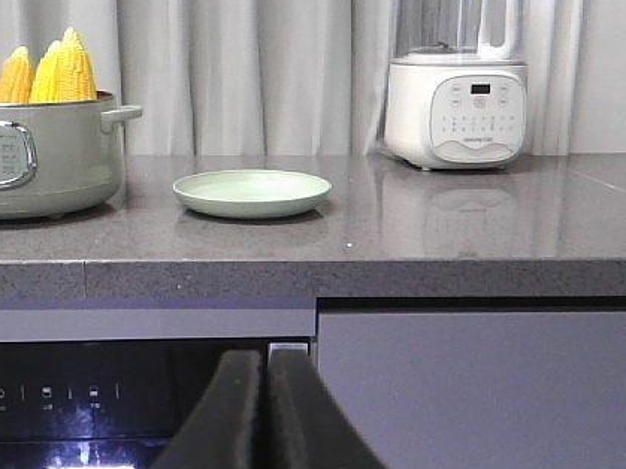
estimated depth of the point at [544, 73]: 4.3 feet.
distance camera to the point at [410, 117]: 3.8 feet.
greater camera distance (the point at [422, 47], the point at [365, 435]): The point at [422, 47].
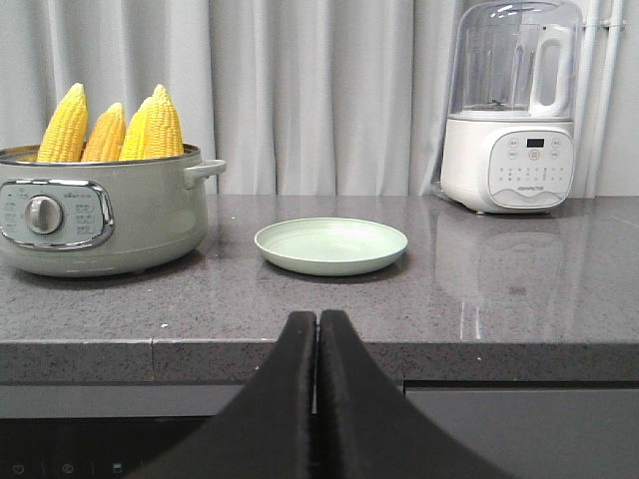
estimated depth of the point at [563, 276]: 1.9 feet.
distance camera to the point at [282, 442]: 0.2 feet.
greater camera distance (the point at [579, 46], the point at [476, 290]): The point at [579, 46].
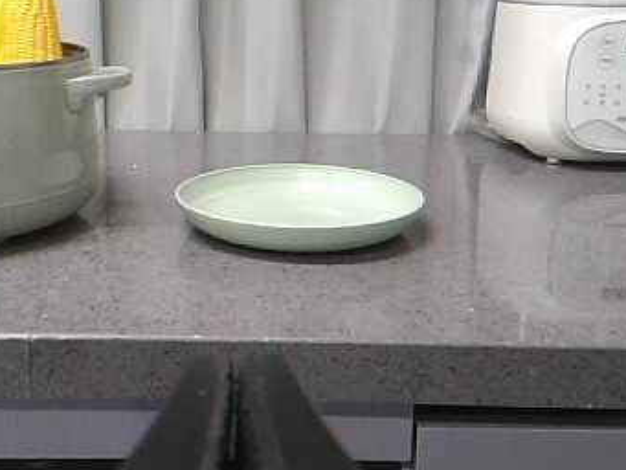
estimated depth of the point at [309, 32]: 3.6 feet.
distance camera to the point at [147, 41]: 3.6 feet.
greater camera distance (the point at [402, 57], the point at [101, 202]): The point at [402, 57].
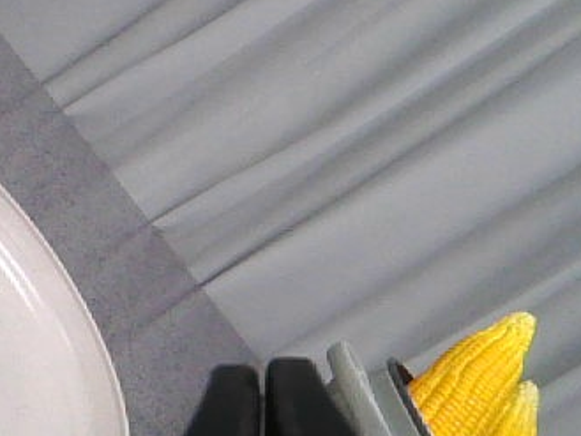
estimated depth of the point at [126, 262]: 2.2 feet.
distance camera to the point at [292, 323]: 2.8 feet.
greater camera distance (the point at [46, 226], the point at [112, 383]): The point at [46, 226].
